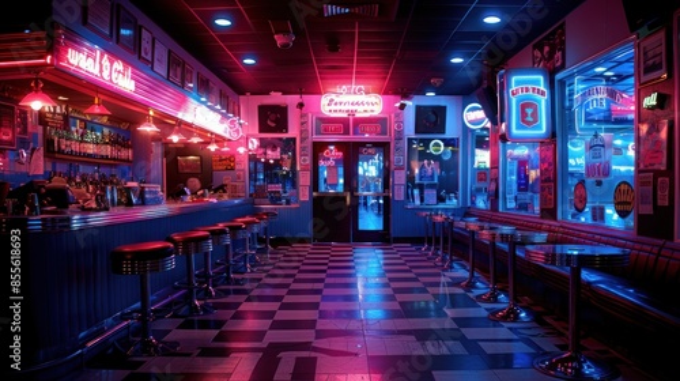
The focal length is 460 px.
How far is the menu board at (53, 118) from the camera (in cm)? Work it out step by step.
Edge pixels: (39, 118), (68, 122)
Physical size ≈ 41.0 cm
Size in pixels = sqrt((68 - 39)^2 + (122 - 118)^2) = 29 px
Distance = focal length * physical size / size in pixels = 460 * 41.0 / 29 = 650.3 cm
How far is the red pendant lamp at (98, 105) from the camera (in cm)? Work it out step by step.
Edge pixels: (83, 112), (110, 112)
Physical size ≈ 29.1 cm
Size in pixels = 110 - 83 = 27 px
Distance = focal length * physical size / size in pixels = 460 * 29.1 / 27 = 495.8 cm
